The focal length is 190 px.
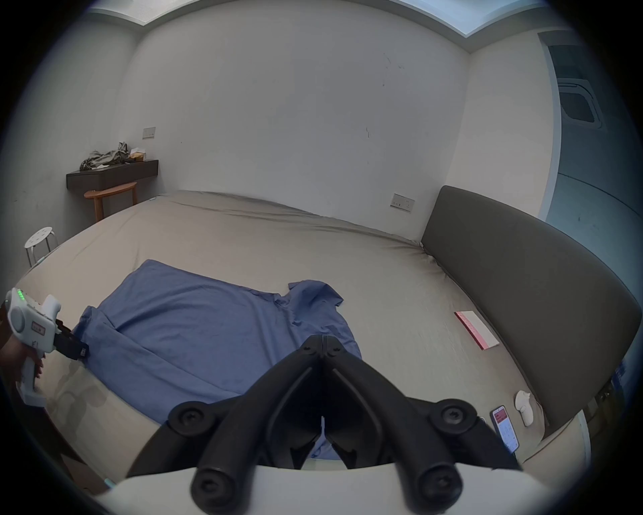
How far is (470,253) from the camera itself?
818mm

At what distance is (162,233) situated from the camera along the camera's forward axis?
2.022 ft

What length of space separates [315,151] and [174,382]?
1309 millimetres

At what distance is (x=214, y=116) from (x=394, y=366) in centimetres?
168.7

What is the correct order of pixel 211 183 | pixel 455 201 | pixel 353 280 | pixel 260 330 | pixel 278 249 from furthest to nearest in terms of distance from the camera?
pixel 211 183
pixel 455 201
pixel 278 249
pixel 353 280
pixel 260 330

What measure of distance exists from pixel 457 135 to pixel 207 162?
74.42 inches

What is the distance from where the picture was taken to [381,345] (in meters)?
0.434

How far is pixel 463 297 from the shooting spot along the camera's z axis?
0.769 m

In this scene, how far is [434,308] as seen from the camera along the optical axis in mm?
633

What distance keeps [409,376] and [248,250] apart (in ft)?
2.125

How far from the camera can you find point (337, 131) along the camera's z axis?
1064 millimetres

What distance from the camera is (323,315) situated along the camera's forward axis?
48.4 cm

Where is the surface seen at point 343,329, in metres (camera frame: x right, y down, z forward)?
(0.056, 0.180, 0.455)

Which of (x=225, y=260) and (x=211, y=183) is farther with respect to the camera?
(x=211, y=183)

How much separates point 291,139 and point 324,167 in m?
0.289

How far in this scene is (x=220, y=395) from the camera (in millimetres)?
240

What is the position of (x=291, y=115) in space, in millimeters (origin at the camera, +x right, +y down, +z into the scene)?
(-195, -927, 1012)

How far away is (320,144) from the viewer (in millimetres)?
1106

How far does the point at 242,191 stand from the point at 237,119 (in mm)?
533

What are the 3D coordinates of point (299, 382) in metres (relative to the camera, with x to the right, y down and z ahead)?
(-0.009, 0.053, 0.070)

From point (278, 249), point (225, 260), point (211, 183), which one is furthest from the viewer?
point (211, 183)

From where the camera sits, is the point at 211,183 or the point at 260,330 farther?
the point at 211,183

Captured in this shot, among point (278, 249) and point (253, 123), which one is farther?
point (253, 123)
